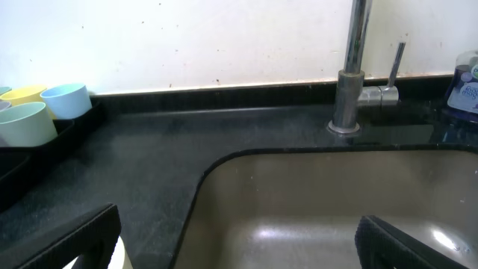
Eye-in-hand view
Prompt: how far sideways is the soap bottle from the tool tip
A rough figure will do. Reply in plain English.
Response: Approximately 32 cm to the right.

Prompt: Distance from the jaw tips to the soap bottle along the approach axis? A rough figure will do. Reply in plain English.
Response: Estimated 30 cm.

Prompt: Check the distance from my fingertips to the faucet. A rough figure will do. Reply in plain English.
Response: 32 cm from the fingertips.

